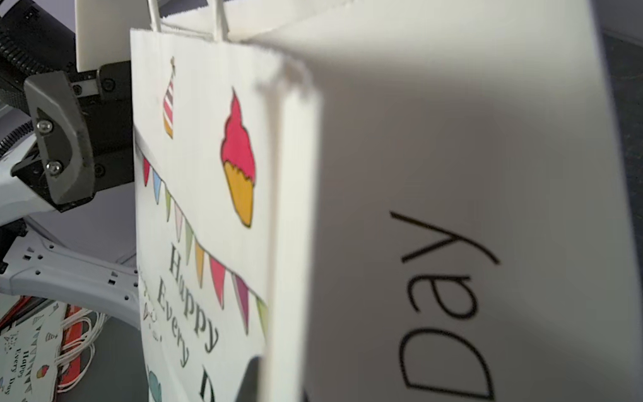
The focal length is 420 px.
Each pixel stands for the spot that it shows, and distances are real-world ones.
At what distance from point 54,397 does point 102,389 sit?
103 millimetres

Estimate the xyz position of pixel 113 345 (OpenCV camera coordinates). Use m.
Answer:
(-0.368, 0.234, 0.738)

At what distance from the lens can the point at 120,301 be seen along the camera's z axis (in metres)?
0.484

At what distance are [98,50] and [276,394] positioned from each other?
21.0cm

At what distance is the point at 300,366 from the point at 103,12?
0.687 feet

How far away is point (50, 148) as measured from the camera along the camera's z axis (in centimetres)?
21.5

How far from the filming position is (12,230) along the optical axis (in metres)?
0.451

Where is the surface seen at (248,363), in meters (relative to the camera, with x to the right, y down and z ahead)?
(-0.016, 0.032, 0.095)

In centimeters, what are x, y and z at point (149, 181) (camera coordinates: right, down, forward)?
(-7.6, -0.8, 17.9)

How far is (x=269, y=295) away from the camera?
0.270ft

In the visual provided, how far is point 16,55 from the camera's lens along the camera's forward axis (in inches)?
9.46

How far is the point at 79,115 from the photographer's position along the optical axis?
210 mm

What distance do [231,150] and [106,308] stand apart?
1.547 feet

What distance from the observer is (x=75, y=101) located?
8.37 inches

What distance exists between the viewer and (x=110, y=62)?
22.4 cm

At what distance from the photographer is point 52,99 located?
0.207 metres

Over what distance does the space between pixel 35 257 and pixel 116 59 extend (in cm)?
33.9
